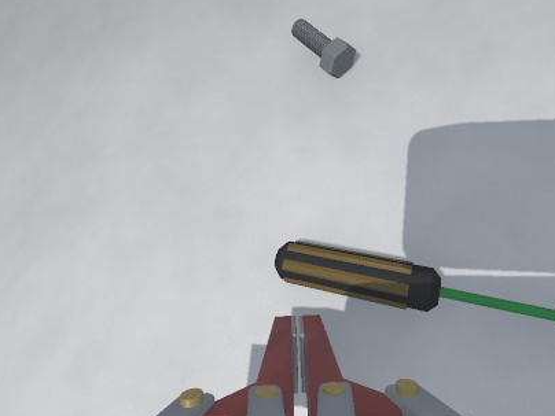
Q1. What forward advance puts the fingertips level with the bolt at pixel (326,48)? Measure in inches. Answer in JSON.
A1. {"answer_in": 1.5}

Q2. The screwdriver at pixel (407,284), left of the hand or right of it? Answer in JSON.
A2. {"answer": "right"}

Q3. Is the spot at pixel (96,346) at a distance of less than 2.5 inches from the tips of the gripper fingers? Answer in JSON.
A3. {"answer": false}

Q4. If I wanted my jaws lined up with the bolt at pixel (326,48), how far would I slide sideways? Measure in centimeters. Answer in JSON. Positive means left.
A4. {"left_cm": -1.4}

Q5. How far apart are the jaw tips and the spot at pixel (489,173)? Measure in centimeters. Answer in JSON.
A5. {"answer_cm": 9.9}

